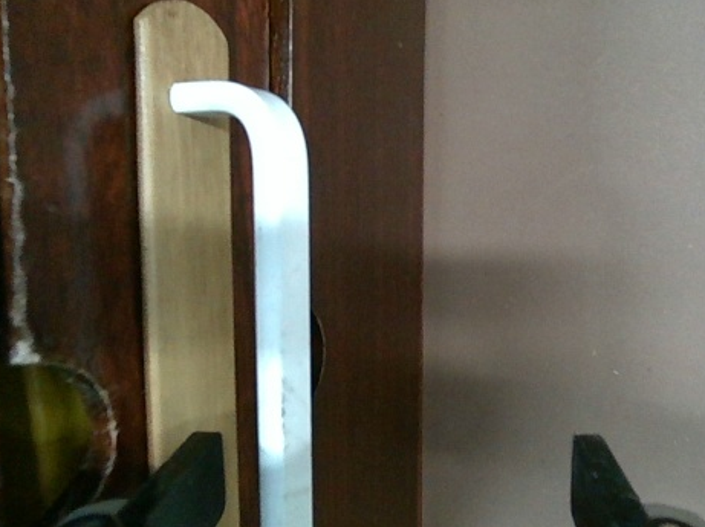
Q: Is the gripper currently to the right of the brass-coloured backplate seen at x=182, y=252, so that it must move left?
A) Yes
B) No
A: A
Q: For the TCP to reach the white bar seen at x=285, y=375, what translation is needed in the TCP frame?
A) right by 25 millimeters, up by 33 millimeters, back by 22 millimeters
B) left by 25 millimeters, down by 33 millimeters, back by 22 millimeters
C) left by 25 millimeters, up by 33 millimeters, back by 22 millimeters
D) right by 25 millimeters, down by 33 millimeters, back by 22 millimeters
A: C
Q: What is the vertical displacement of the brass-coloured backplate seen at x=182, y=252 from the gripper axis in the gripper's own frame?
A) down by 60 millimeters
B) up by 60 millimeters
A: B
